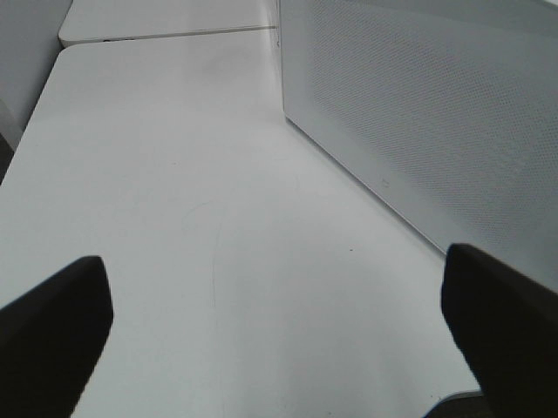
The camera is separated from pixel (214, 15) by 75.2 centimeters.
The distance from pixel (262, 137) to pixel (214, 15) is 32.6 centimeters.
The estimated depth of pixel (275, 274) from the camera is 41.8 centimeters.
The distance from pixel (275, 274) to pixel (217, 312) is 6.4 centimeters.
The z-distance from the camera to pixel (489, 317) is 10.1 centimeters.
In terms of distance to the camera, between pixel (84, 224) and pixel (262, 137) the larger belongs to pixel (262, 137).
